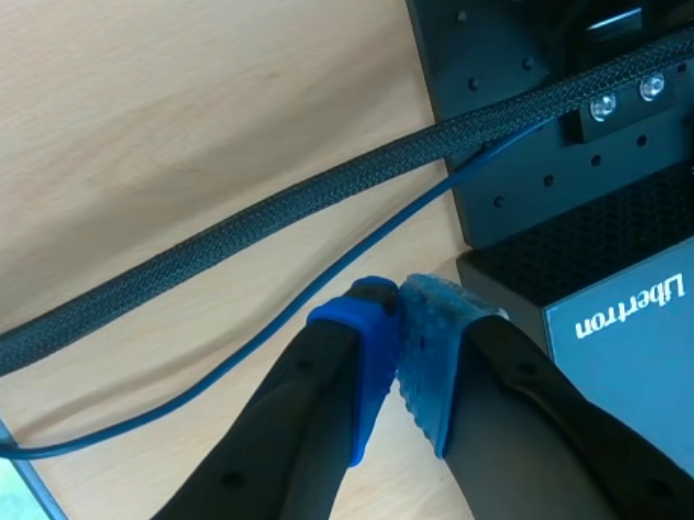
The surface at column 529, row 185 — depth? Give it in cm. 30.2
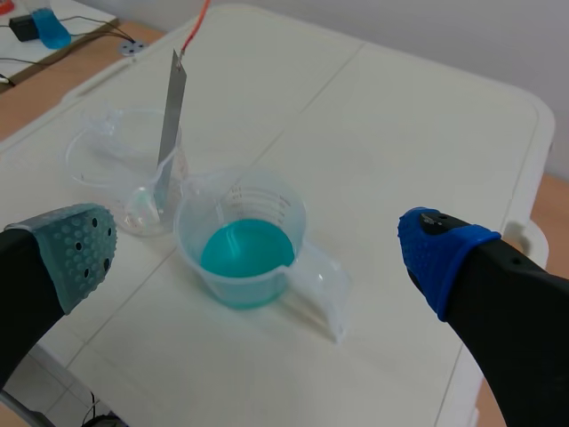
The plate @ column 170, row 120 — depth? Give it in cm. 26.5
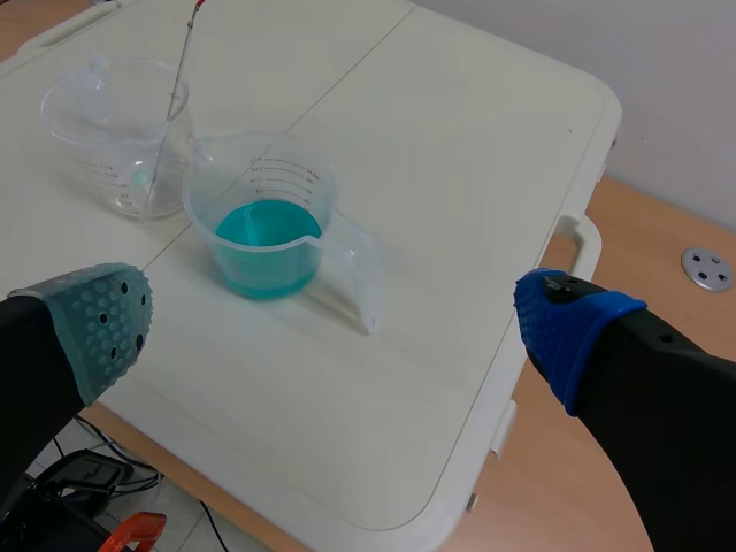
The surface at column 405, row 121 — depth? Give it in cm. 45.0
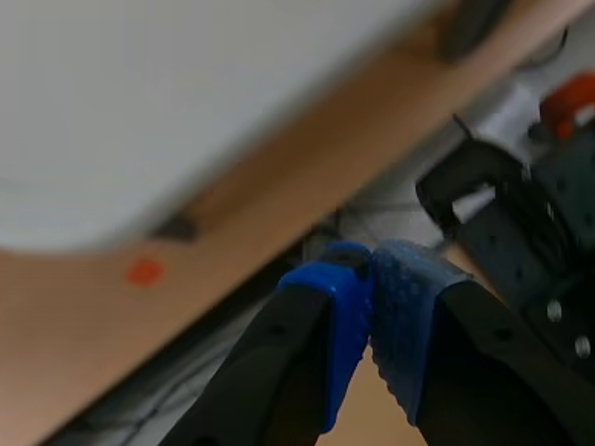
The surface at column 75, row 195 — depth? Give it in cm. 21.1
